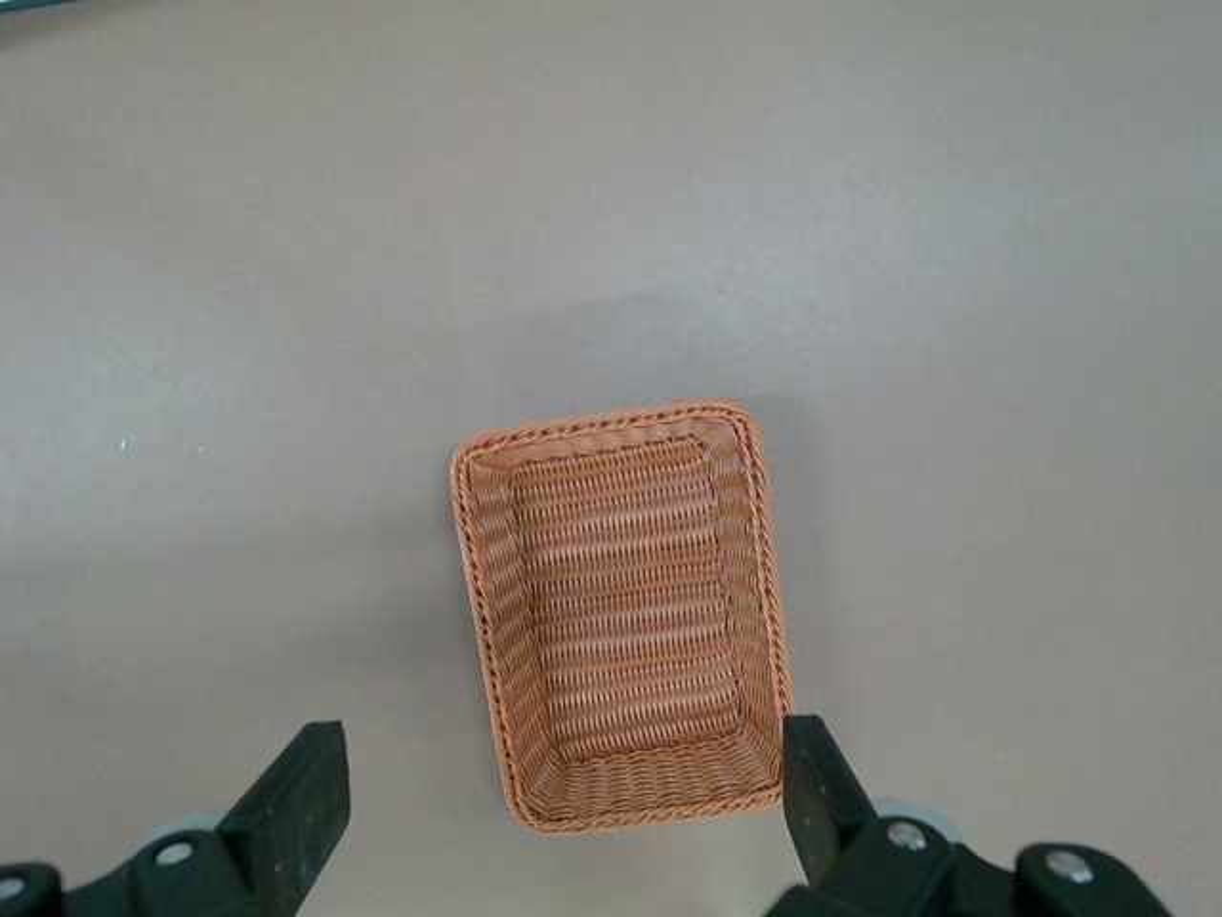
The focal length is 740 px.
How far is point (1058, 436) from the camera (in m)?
0.611
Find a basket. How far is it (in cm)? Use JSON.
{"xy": [617, 530], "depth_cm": 63.1}
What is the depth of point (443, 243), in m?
0.613
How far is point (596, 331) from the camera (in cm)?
61.6
